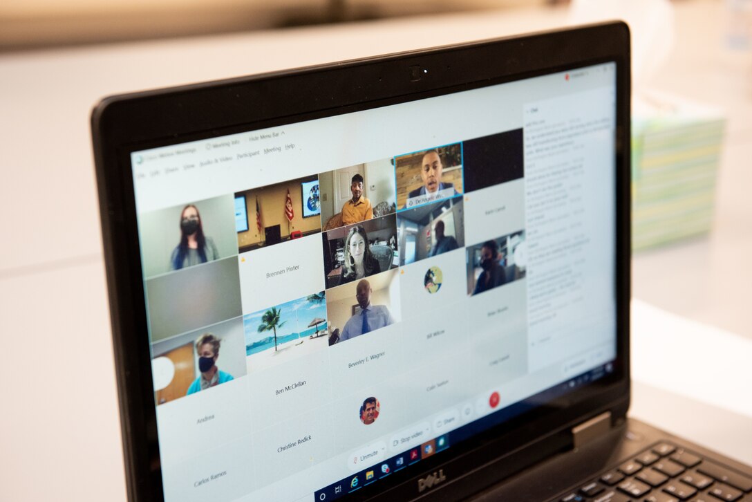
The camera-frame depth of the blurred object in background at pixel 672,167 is 103.4 centimetres.
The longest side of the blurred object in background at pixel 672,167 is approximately 12.0 centimetres.
